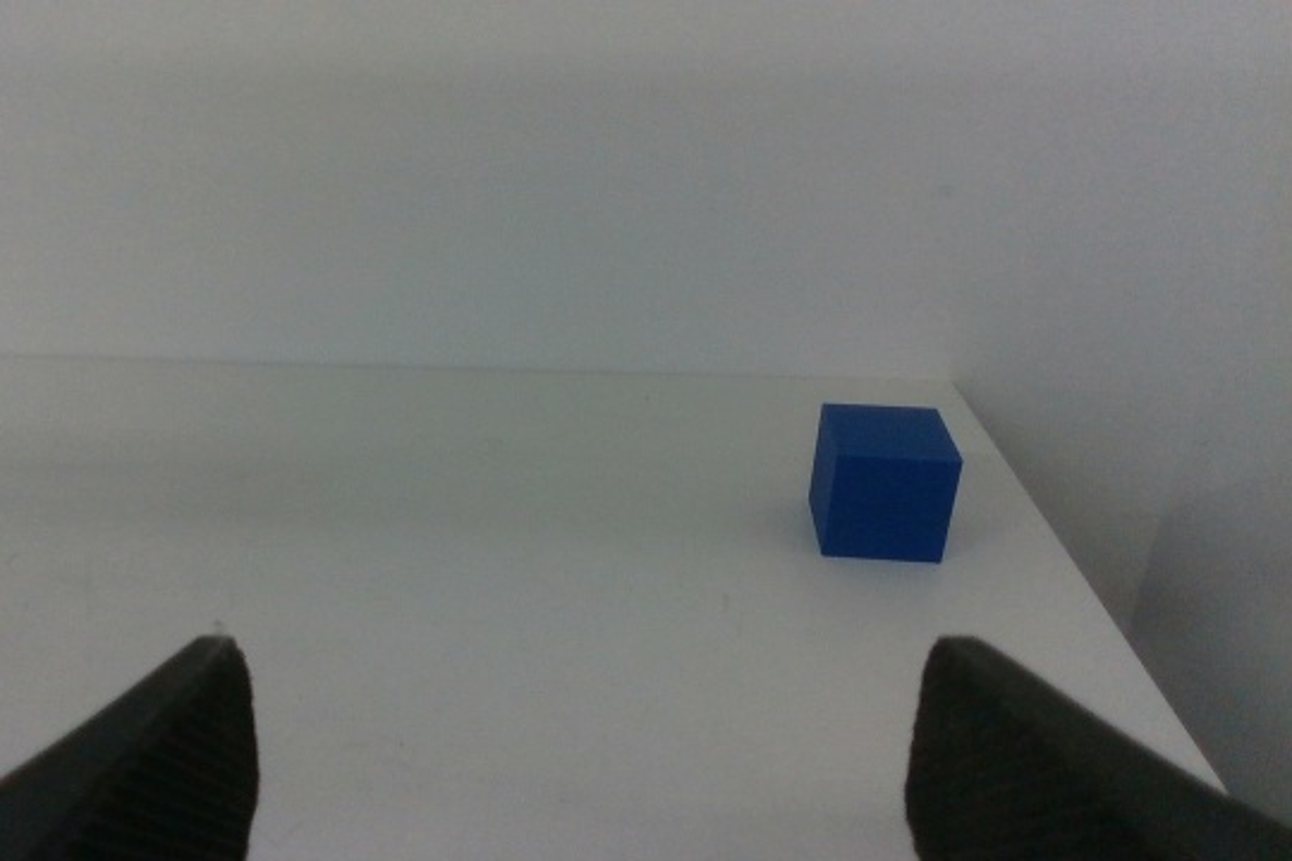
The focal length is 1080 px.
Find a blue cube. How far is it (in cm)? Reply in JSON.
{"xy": [886, 481], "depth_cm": 45.5}
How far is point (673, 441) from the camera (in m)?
0.58
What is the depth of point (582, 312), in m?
0.64
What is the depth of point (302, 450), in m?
0.56
